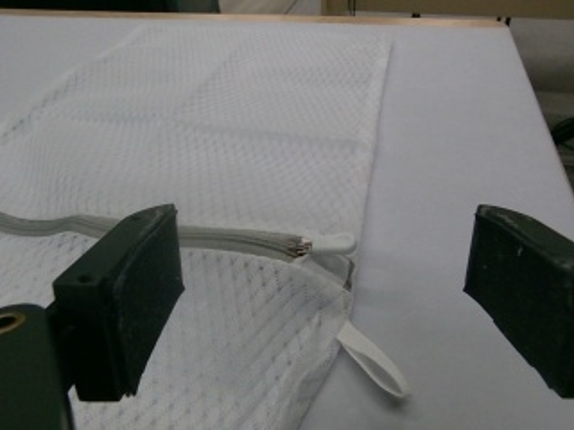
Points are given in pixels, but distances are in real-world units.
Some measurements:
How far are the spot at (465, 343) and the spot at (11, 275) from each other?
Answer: 0.219 meters
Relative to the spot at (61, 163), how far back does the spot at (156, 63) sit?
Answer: 0.109 meters
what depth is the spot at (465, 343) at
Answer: 0.151 meters
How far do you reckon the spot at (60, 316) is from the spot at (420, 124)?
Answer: 0.250 meters
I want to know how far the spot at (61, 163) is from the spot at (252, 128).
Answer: 0.133 meters
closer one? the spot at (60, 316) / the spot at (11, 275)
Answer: The spot at (60, 316)
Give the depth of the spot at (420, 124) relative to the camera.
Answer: 0.265 meters
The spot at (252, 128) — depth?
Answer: 0.282 meters
